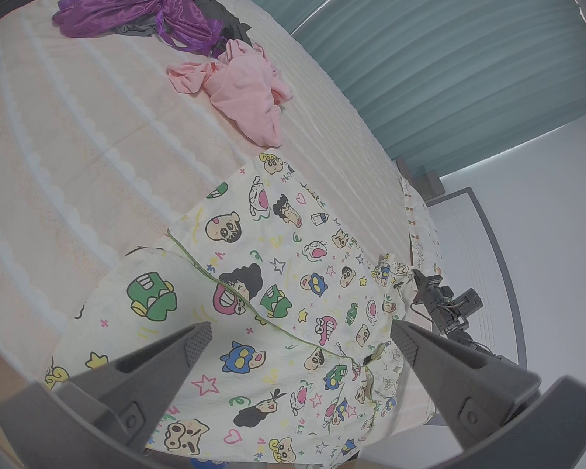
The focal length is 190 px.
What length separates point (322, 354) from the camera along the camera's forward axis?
0.885ft

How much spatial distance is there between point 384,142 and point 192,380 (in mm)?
1784

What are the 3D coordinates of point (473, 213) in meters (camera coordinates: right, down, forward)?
(1.241, -0.140, 0.990)

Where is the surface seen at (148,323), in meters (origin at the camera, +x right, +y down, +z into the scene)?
(-0.134, 0.082, 0.143)

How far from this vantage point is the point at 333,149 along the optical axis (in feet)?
1.766

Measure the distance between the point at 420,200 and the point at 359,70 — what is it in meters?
1.001

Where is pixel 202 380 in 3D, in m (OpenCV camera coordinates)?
(-0.092, 0.147, 0.154)

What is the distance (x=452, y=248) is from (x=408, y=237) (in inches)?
19.47

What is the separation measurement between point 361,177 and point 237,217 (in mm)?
526

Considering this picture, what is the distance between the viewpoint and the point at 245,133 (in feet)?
0.964

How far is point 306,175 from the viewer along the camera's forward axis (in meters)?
0.393

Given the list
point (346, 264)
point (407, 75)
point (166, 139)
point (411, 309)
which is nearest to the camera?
point (166, 139)

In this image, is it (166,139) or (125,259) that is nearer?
(125,259)

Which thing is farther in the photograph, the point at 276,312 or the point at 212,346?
the point at 276,312

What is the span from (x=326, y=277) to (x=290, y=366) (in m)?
0.161

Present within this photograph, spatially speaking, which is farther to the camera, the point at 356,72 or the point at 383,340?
the point at 356,72

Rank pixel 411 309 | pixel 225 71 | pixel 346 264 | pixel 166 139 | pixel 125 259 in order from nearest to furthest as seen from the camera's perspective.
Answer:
pixel 125 259 → pixel 166 139 → pixel 225 71 → pixel 346 264 → pixel 411 309

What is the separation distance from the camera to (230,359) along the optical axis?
0.596 ft

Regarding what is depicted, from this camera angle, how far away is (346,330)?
0.327 metres

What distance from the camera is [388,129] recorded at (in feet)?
4.307

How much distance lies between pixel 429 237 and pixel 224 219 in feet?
3.151

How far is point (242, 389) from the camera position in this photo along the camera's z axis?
174mm

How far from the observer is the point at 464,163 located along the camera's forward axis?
1262 millimetres
